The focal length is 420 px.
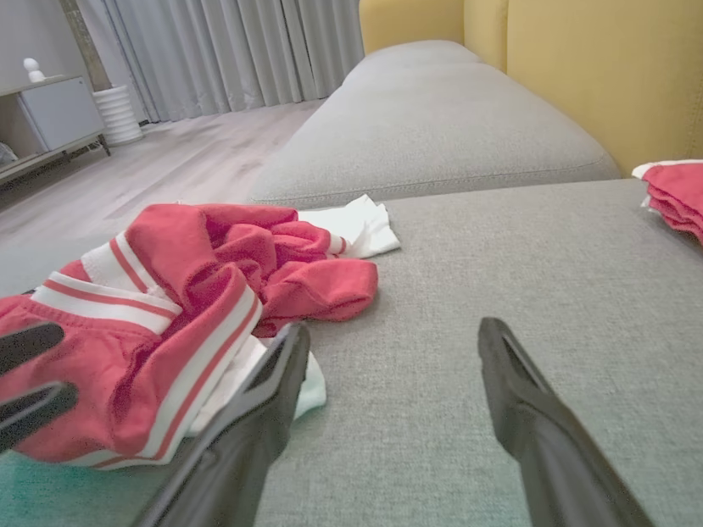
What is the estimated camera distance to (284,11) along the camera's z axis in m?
3.354

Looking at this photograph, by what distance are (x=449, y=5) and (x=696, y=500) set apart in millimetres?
2787

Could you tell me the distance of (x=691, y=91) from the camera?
1.517 ft

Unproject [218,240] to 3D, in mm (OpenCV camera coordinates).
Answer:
(-75, -13, 246)

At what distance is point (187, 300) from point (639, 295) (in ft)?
0.779

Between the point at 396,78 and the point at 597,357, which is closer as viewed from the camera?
the point at 597,357

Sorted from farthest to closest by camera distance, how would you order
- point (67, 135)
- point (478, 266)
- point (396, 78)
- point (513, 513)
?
point (67, 135) > point (396, 78) > point (478, 266) > point (513, 513)

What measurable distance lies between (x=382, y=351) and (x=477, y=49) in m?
1.937

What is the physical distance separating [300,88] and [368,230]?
3591 mm

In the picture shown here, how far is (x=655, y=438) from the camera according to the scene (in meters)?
0.150

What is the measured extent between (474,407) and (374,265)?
4.03 inches

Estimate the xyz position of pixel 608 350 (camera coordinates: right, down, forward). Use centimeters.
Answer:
(12.5, 4.2, 19.1)

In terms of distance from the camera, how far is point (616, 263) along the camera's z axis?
0.251 meters

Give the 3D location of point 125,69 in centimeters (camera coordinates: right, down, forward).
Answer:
(-181.8, -155.6, 364.4)

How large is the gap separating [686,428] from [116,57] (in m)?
4.308

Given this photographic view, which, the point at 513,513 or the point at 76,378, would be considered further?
the point at 76,378

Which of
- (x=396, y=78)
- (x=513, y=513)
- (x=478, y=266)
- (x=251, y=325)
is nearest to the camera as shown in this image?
(x=513, y=513)

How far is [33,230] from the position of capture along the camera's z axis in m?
1.835

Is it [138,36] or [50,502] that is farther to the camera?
[138,36]

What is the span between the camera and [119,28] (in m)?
3.533

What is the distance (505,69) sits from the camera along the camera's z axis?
146.7 cm

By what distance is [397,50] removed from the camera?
2131mm

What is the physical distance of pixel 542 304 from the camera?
227mm
